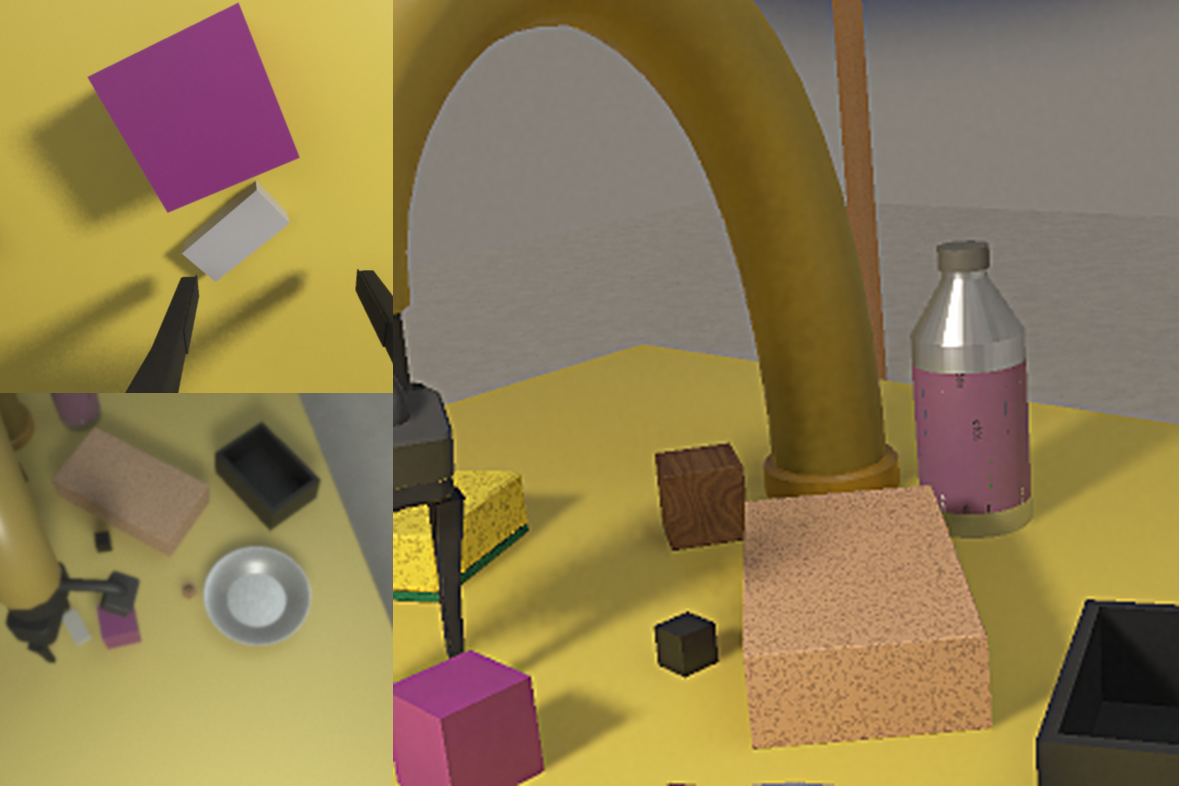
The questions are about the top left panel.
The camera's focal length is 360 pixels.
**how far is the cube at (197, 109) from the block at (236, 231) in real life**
69 mm

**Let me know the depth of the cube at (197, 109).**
104 mm

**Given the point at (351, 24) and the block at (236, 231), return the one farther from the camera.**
the block at (236, 231)

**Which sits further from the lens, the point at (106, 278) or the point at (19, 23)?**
the point at (106, 278)

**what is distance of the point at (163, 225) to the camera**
173 mm

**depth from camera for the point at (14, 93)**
156 mm

